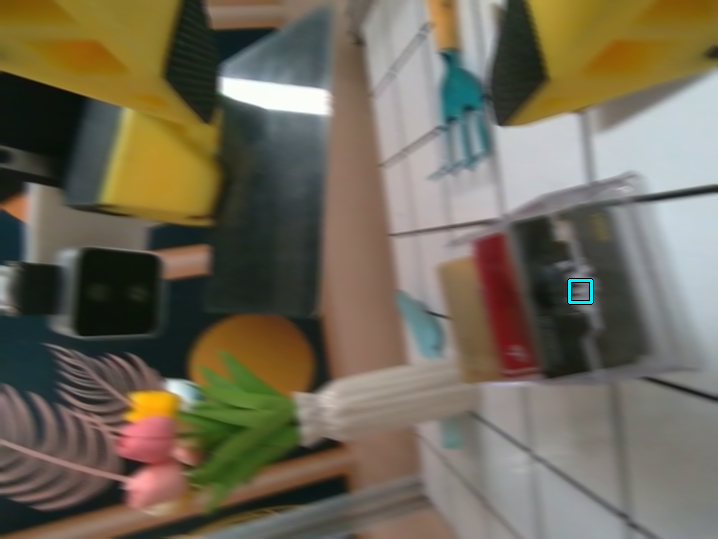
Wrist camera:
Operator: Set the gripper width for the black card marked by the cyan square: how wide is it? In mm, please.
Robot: 55 mm
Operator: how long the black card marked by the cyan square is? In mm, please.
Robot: 86 mm
